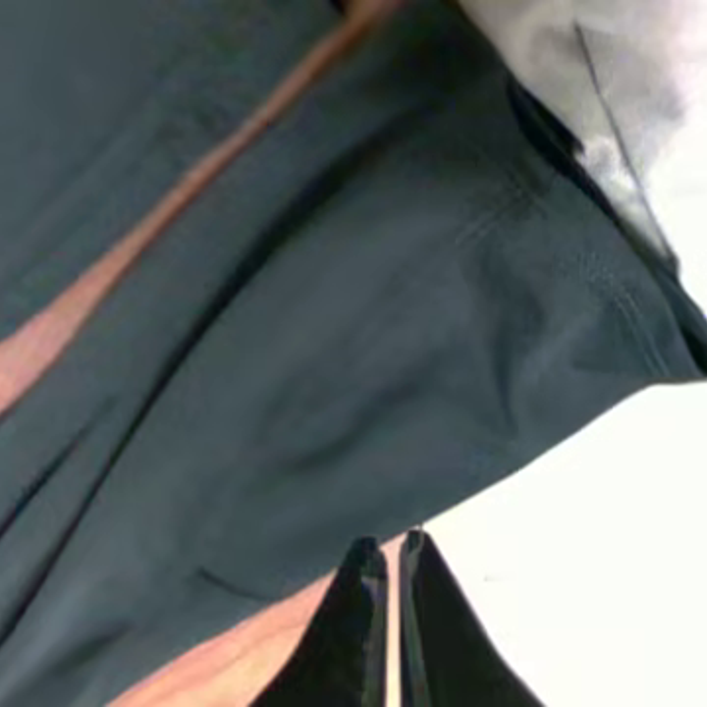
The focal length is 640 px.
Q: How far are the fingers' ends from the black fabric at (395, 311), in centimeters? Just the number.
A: 10.4
